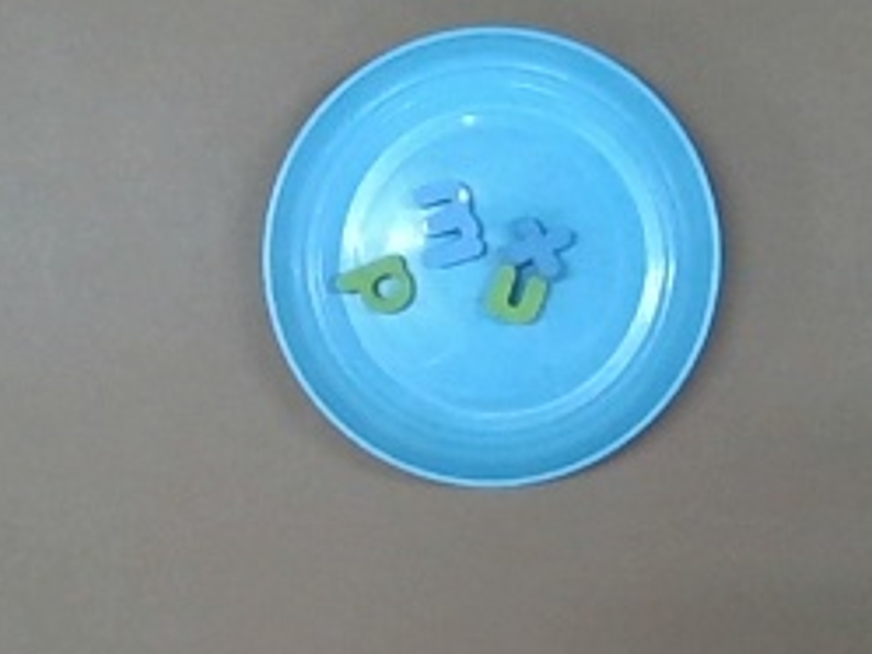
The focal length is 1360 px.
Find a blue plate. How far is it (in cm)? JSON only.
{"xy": [358, 389], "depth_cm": 61.6}
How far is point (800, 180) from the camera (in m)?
0.607
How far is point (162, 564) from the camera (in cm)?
64.1
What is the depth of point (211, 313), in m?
0.627
